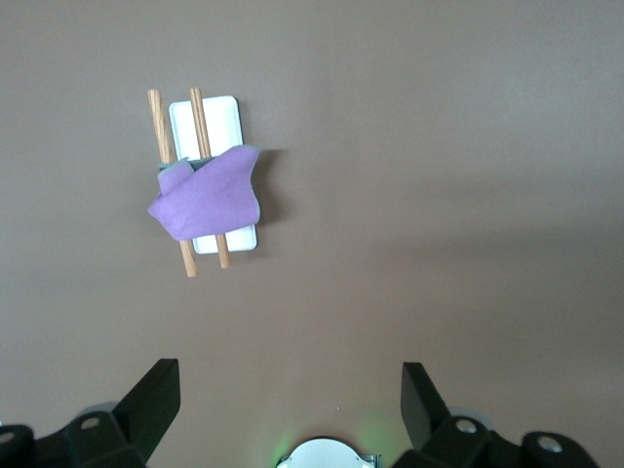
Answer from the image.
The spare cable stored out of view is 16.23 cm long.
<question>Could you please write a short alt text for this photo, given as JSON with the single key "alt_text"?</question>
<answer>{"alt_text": "A purple cloth draped over two wooden rods above a white base, with black gripper fingers at the bottom of the view"}</answer>
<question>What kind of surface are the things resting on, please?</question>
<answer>A plain, smooth greyish-beige surface</answer>
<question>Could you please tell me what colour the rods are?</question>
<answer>Light brown</answer>
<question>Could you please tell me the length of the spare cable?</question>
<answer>16.23 cm</answer>
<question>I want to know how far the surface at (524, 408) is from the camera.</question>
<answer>about 65.6 cm</answer>
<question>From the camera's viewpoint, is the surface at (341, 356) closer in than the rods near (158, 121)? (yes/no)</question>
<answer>no</answer>
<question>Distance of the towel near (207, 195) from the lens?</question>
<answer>about 47.9 cm</answer>
